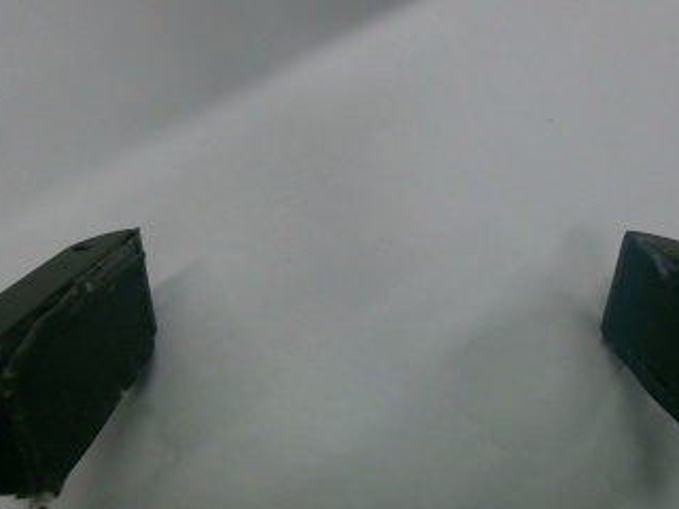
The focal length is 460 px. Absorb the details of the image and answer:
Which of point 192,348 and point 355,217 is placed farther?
point 355,217

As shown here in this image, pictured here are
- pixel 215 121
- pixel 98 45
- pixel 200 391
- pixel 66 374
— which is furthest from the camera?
pixel 98 45

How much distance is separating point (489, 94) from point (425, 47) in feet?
0.07

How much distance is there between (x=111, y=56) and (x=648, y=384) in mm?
147

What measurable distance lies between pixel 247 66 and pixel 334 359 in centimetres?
8.4

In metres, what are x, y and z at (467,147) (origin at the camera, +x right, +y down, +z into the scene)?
(0.032, -0.026, 0.113)

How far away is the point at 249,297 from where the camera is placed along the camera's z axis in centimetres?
9.0

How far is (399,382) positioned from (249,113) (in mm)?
71

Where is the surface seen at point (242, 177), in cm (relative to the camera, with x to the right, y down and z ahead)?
(-2.1, -1.7, 10.0)

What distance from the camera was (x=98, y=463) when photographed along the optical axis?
81 millimetres

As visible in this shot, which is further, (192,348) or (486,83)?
(486,83)

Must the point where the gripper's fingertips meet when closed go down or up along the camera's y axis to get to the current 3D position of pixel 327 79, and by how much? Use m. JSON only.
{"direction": "up", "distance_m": 0.049}

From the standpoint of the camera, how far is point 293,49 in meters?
0.13

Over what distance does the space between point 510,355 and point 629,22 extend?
0.11 m

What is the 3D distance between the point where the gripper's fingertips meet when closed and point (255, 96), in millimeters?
56

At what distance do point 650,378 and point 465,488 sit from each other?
0.129ft

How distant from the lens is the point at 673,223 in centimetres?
9.4

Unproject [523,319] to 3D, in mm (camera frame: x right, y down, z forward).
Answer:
(36, 13, 89)

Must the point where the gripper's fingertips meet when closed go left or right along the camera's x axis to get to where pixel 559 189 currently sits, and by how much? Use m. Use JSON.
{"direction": "right", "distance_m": 0.039}

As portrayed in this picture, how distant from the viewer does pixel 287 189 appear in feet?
0.35

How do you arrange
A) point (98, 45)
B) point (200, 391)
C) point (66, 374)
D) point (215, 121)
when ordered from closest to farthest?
1. point (66, 374)
2. point (200, 391)
3. point (215, 121)
4. point (98, 45)

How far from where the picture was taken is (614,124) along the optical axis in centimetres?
11.5

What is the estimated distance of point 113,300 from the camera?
0.07 m

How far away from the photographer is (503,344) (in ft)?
0.29

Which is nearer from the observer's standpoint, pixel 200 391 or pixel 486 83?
pixel 200 391

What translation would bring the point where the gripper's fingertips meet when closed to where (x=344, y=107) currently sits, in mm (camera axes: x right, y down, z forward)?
(-11, -40, 8)

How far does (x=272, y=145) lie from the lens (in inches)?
4.11
